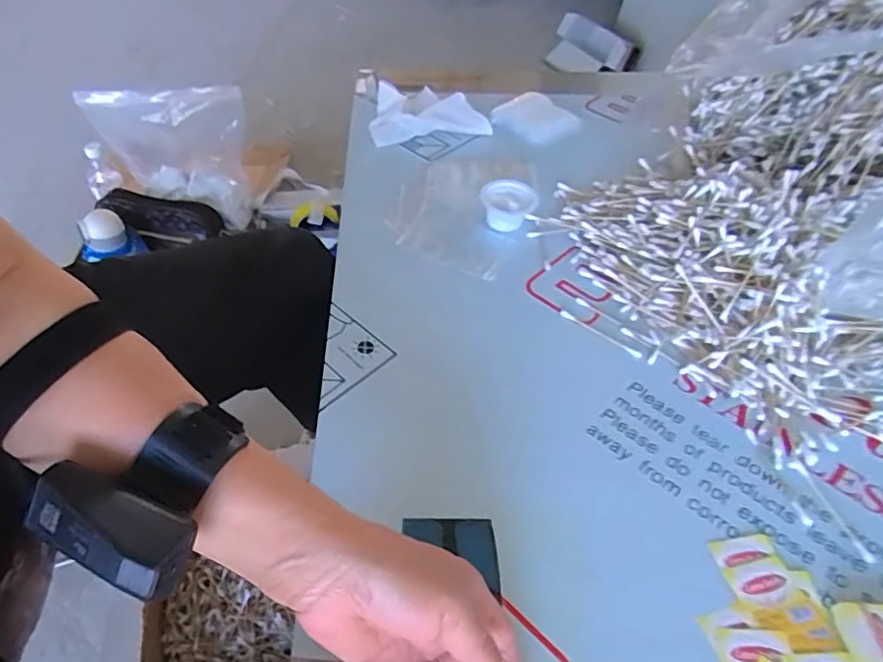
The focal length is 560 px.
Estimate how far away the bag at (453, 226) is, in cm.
57.8
